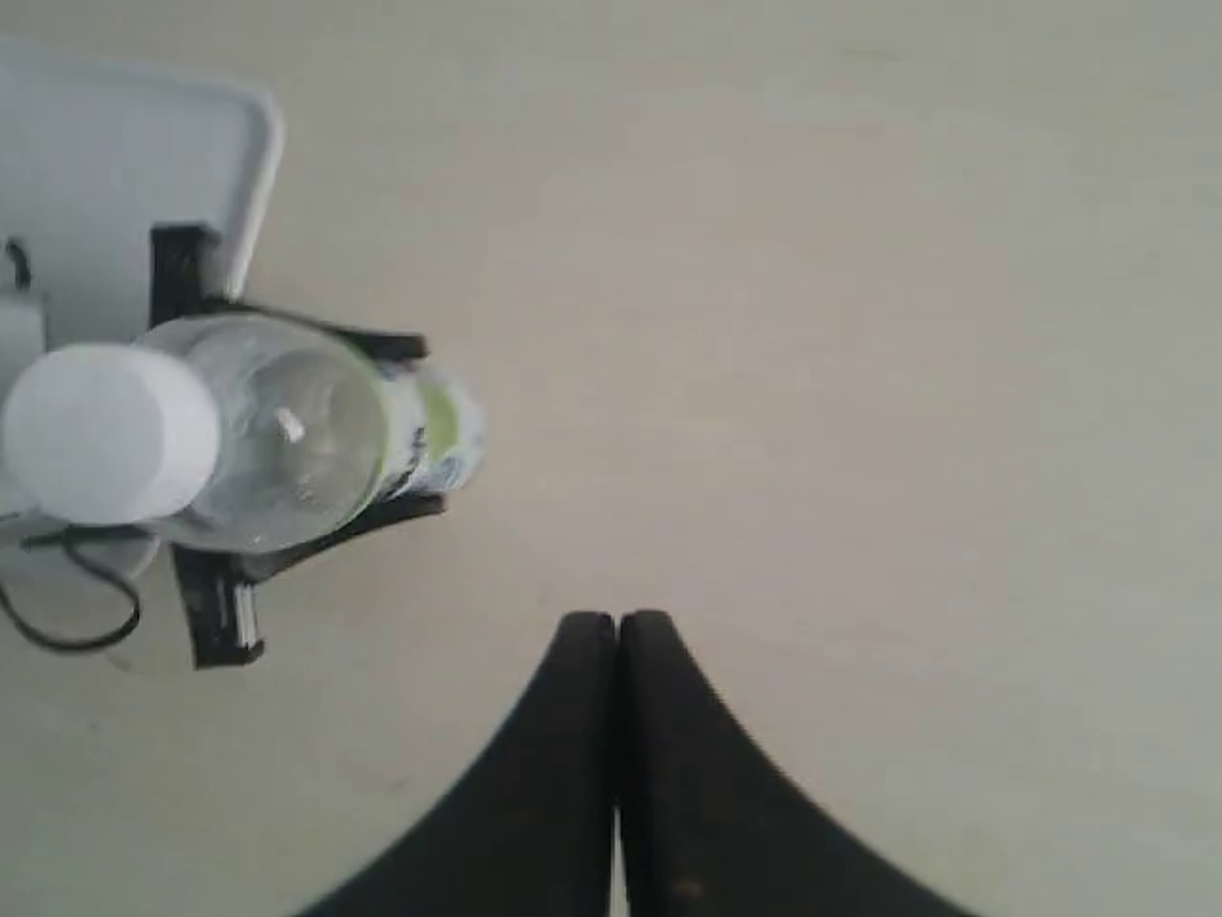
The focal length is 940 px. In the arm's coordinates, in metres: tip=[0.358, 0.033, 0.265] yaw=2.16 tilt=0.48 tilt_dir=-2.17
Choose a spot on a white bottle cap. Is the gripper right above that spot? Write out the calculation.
White bottle cap: pixel (107, 425)
Going straight down, the gripper lands at: (724, 559)
Offset right in the image ≈ -0.118 m
Offset up in the image ≈ 0.038 m
Image right, in the arm's axes = (cos(yaw), sin(yaw)) = (cos(2.16), sin(2.16)) = (-0.556, 0.831)
Image up, in the arm's axes = (-sin(yaw), cos(yaw)) = (-0.831, -0.556)
Move = offset right × image right + offset up × image up = -0.118 × (-0.556, 0.831) + 0.038 × (-0.831, -0.556) = (0.034, -0.119) m
Target = tip + move = (0.358, 0.033) + (0.034, -0.119) = (0.392, -0.086) m
Distance to move = √(0.034² + (-0.119)²) = 0.124 m
Lined up (within 0.02 m)? 0.124 ≥ 0.02, so no
